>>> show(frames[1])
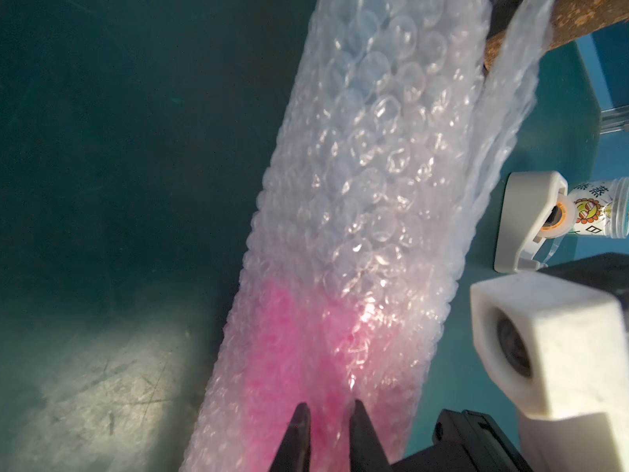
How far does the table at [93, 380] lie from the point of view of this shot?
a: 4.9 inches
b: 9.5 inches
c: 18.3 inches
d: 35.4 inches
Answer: a
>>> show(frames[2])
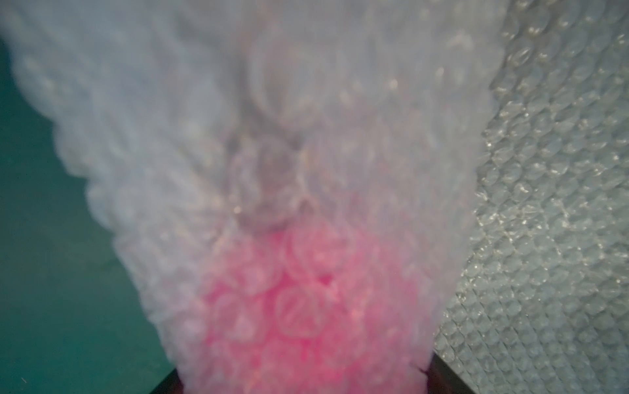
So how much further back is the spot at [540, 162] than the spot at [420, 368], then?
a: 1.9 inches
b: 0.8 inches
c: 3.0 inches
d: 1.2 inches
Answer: b
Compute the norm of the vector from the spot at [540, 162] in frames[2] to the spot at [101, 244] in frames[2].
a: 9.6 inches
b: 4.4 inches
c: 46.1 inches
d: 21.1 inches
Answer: a
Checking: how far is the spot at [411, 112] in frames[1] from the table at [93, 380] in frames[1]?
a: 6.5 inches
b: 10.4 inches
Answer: a
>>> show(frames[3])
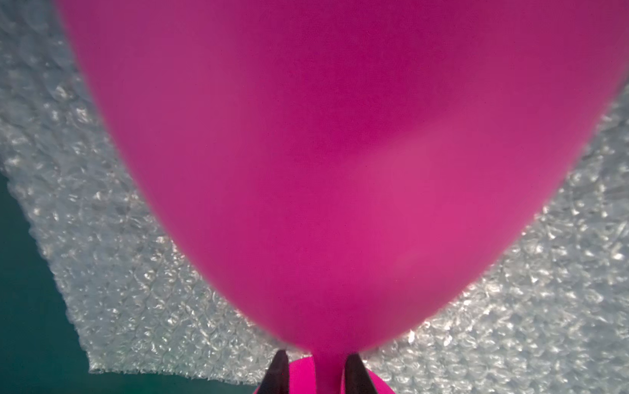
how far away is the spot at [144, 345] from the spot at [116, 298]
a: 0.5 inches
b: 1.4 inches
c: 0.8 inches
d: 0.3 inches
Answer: b
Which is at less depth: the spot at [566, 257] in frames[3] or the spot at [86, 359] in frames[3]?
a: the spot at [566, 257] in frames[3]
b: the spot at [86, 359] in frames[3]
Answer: a
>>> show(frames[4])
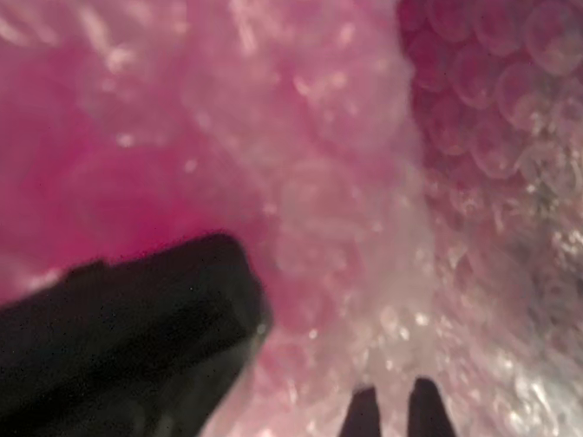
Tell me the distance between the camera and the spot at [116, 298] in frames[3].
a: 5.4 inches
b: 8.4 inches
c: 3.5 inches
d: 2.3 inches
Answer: a
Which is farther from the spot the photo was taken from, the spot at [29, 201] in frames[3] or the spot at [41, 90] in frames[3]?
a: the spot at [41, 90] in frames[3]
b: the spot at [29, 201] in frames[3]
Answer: b
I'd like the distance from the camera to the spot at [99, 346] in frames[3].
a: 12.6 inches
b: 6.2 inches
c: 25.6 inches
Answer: b
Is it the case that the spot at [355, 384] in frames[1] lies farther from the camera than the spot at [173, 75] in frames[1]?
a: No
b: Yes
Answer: a
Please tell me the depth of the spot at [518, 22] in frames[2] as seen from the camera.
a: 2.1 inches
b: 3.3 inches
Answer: b
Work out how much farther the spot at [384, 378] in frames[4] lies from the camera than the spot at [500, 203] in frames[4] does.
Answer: 1.0 inches.
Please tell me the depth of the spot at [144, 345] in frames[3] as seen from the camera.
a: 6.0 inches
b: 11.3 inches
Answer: a
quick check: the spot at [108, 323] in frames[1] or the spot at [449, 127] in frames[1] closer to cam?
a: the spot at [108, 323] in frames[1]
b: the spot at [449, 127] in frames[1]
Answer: b
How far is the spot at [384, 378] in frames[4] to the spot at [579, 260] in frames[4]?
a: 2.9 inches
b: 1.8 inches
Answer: b
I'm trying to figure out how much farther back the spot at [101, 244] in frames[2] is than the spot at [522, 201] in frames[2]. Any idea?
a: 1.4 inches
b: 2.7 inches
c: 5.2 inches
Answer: a
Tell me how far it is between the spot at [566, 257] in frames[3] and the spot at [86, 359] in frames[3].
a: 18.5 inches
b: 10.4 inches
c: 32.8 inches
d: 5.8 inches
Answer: b
